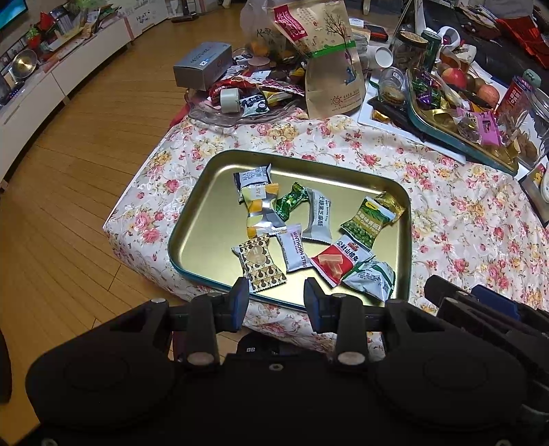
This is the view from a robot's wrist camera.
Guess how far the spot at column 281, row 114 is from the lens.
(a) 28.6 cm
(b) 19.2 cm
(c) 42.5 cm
(c)
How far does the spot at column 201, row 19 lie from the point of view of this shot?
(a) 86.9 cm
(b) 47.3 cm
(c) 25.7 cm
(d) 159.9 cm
(d)
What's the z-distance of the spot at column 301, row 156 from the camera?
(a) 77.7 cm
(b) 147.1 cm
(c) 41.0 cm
(c)
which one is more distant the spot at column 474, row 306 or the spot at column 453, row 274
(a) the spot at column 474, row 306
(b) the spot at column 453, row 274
(b)
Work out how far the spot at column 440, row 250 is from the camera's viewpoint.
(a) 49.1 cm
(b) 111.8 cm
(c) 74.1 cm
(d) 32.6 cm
(d)
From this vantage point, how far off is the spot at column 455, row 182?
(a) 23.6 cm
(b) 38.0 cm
(b)
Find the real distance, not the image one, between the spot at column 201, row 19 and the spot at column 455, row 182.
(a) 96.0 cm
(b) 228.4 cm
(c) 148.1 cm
(b)
